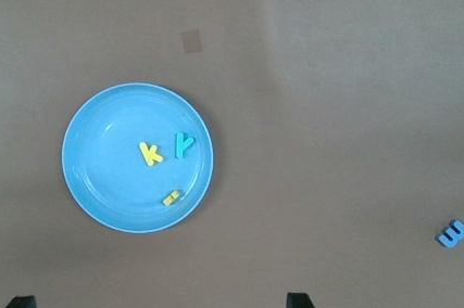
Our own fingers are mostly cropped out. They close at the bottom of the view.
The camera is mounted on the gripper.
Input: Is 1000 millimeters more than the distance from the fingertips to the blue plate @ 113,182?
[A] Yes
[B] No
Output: A
